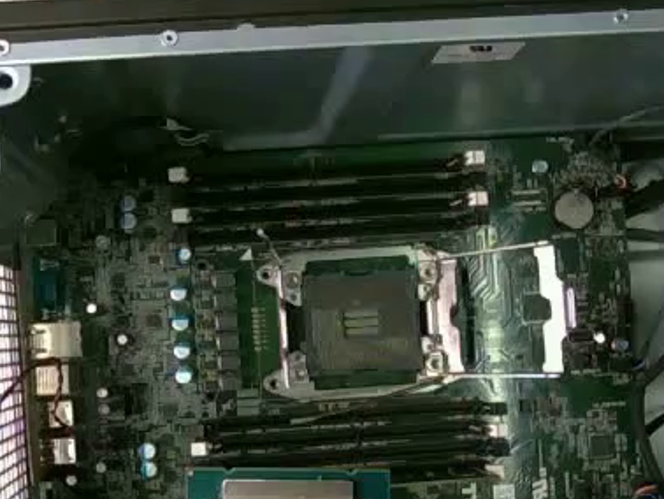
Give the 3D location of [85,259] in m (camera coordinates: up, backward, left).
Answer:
(-0.005, -0.343, 0.125)

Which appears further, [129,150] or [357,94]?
[129,150]

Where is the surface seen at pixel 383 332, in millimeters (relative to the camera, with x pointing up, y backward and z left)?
(-43, -356, -26)

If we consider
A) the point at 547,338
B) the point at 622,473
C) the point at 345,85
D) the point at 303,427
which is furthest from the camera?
the point at 622,473

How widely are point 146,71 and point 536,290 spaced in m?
0.23

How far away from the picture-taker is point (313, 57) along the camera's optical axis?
0.23m

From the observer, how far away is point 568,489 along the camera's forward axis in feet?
1.20

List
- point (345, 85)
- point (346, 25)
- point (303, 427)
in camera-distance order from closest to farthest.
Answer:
point (346, 25) < point (345, 85) < point (303, 427)

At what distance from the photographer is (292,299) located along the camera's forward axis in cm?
35.3

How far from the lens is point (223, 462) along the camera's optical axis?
0.33m

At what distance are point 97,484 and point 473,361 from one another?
20.2 cm

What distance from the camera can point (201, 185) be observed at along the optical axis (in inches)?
13.83

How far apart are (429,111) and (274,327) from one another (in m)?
0.13

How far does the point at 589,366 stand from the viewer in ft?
1.23

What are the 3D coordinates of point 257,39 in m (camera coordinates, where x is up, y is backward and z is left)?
(0.062, -0.214, 0.023)

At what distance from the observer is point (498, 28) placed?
0.740 ft

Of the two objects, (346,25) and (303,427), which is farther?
(303,427)

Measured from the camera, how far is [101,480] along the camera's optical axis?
330mm

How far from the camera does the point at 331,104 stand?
309 mm

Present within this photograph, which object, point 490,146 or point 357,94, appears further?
point 490,146

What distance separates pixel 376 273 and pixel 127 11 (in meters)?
0.19

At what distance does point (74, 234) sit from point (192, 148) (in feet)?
0.24

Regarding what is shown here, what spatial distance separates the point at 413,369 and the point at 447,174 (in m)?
0.10
